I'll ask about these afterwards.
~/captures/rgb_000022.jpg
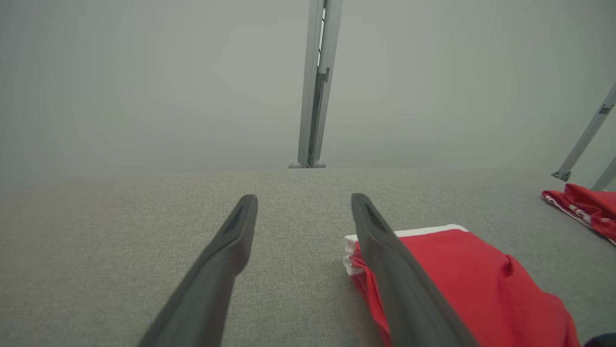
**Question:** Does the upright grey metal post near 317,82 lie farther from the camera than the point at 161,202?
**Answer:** yes

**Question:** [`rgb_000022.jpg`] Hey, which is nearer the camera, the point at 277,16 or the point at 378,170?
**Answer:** point at 378,170

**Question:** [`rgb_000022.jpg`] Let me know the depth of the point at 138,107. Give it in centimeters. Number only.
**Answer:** 56

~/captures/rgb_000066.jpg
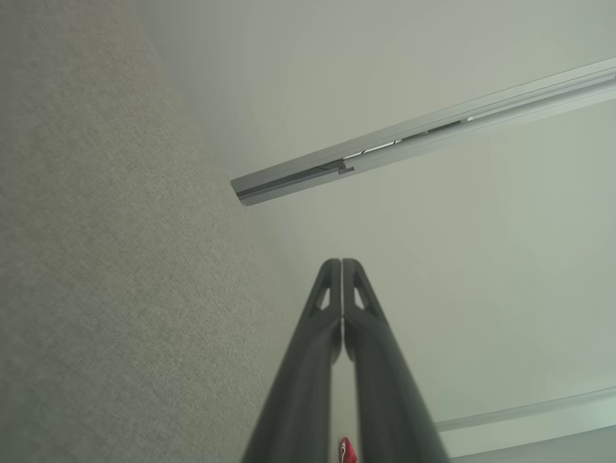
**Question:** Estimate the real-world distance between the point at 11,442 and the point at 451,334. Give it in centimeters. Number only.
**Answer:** 95

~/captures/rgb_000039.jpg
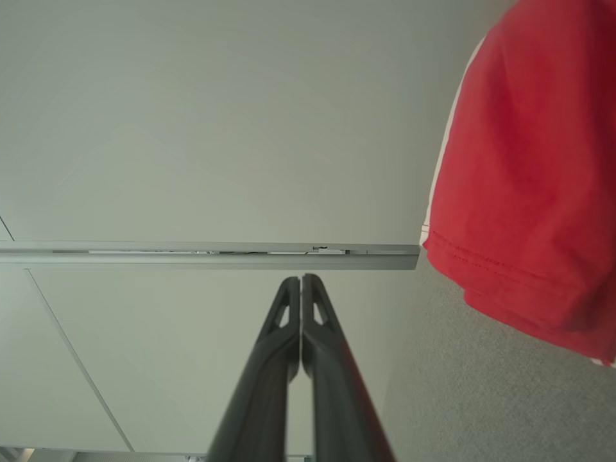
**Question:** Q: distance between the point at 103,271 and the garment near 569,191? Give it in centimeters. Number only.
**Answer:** 94

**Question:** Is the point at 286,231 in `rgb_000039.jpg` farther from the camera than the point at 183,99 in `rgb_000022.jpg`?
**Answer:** yes

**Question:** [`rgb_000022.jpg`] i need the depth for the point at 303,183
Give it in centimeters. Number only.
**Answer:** 37

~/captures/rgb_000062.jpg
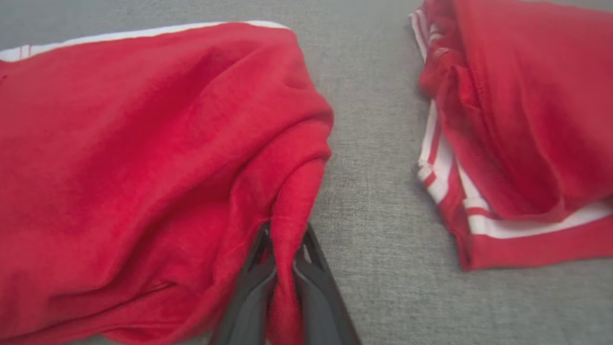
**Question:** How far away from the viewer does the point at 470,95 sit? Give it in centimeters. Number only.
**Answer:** 14

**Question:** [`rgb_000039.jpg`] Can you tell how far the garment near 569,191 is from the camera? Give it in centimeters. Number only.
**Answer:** 12

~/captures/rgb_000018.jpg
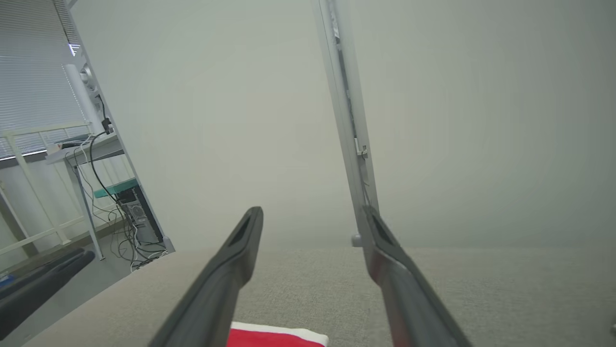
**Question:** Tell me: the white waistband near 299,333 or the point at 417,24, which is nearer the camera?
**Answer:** white waistband near 299,333

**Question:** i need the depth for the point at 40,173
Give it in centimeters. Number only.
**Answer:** 163

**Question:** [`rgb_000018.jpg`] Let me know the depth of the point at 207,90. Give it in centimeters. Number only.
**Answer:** 76

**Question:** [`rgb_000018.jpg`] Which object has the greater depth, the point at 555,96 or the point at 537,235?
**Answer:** point at 537,235

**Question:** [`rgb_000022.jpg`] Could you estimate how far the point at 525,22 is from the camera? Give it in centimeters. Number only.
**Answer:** 61

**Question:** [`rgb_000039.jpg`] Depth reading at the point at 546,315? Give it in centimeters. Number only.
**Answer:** 12

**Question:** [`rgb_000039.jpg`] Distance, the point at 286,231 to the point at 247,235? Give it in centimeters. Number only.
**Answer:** 9

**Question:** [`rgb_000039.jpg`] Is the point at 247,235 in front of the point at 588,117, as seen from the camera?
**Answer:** no

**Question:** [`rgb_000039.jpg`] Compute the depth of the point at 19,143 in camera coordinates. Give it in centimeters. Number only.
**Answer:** 65

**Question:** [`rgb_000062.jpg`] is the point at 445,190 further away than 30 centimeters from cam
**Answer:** no

